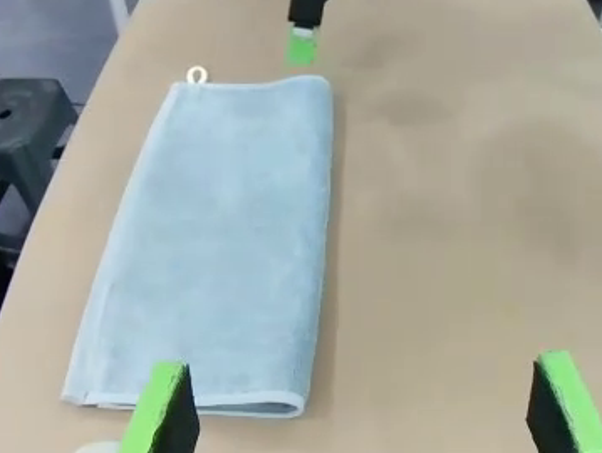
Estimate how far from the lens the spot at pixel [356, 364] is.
~423 mm
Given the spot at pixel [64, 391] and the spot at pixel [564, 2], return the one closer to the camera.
the spot at pixel [64, 391]
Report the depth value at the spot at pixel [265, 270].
~475 mm
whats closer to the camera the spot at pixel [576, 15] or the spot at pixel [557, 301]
the spot at pixel [557, 301]
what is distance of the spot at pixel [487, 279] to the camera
~460 mm
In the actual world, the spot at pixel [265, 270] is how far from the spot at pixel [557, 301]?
~230 mm
